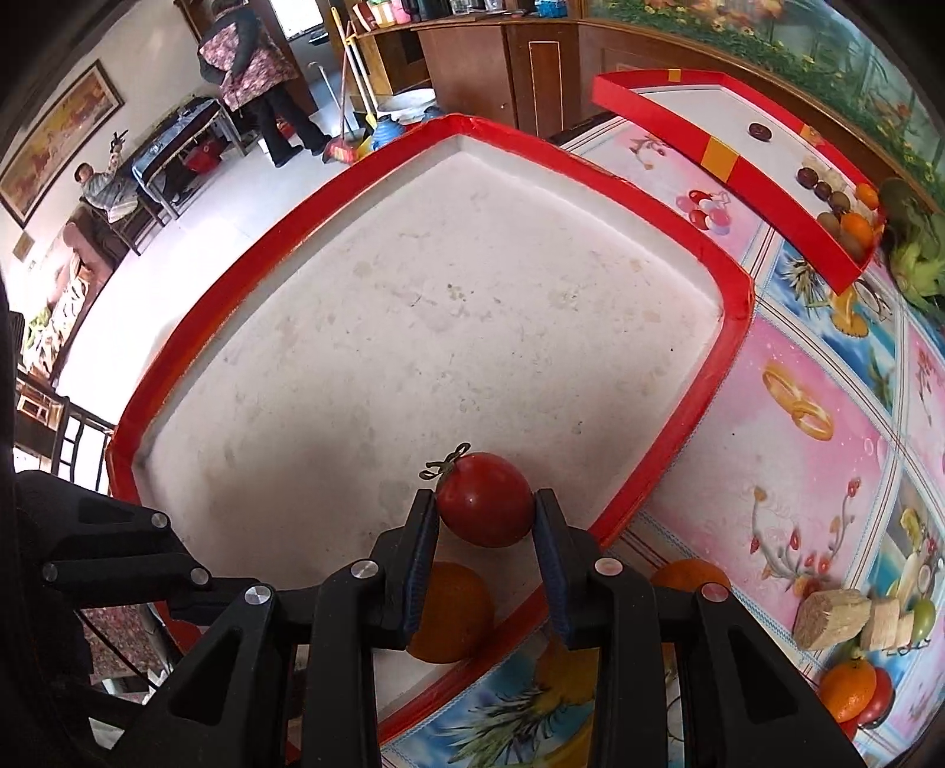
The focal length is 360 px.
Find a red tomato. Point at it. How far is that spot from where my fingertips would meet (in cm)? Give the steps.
Where the fingertips would meet: at (485, 506), depth ≈ 12.9 cm
Red tomato: at (485, 500), depth ≈ 10.4 cm
Forward = object depth − fingertip depth = 10.4 − 12.9 = -2.5 cm
Right of the fingertips ≈ 0.0 cm
Down from the fingertips ≈ -0.9 cm
Total distance = √(forward² + right² + down²) = √((-2.5)² + 0.0² + (-0.9)²) = 2.7 cm
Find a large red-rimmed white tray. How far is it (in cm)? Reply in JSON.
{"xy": [733, 313], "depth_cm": 13.5}
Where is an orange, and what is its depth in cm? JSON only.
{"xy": [452, 612], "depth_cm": 9.7}
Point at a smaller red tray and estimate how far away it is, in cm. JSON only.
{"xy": [721, 160], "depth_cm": 16.9}
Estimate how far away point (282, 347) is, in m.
0.16
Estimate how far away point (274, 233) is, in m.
0.15
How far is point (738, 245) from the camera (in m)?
0.17
